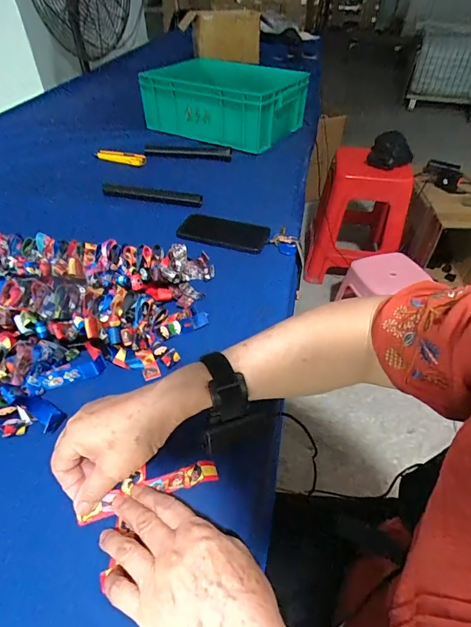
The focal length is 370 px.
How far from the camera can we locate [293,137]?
1059mm

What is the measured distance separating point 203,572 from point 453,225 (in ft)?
4.827

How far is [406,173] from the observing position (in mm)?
1435

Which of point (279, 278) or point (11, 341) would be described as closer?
point (11, 341)

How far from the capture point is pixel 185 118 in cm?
98.9

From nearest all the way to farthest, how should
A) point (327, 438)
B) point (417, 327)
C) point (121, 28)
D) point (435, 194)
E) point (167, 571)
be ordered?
point (167, 571) → point (417, 327) → point (327, 438) → point (435, 194) → point (121, 28)

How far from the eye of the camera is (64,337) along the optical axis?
46.3cm

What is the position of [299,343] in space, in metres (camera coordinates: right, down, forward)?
(0.062, 0.029, 0.354)

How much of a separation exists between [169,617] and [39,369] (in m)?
0.303

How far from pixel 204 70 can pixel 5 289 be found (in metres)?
0.958

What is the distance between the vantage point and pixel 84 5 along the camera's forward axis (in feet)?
4.670

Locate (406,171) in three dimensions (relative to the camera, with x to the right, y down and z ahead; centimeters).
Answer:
(67.0, -55.9, 143.7)

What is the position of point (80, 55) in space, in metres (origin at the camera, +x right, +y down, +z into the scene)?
(-0.678, -1.132, 1.603)

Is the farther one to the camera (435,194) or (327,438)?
(435,194)

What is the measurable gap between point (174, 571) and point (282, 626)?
8.4cm

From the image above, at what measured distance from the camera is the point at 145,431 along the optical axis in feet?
1.030

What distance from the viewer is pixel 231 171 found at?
95.3 centimetres

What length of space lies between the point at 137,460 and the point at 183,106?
3.068 ft

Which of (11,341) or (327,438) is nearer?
(11,341)

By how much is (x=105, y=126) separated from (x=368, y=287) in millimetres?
1034

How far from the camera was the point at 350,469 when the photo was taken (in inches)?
43.33

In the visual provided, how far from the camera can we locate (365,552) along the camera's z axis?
37.2cm

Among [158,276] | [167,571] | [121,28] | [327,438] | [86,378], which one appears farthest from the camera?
[121,28]
